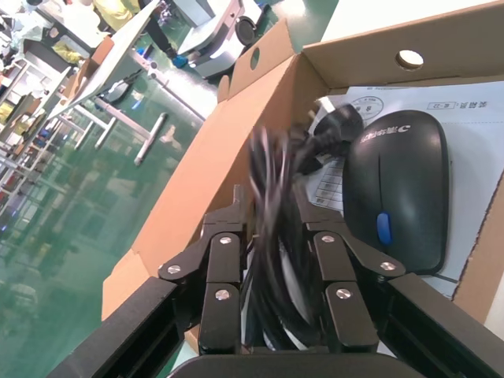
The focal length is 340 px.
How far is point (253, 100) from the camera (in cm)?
33.8
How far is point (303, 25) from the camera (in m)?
2.03
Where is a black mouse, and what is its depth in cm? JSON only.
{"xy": [395, 184], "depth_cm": 18.7}
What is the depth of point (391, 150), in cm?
19.5
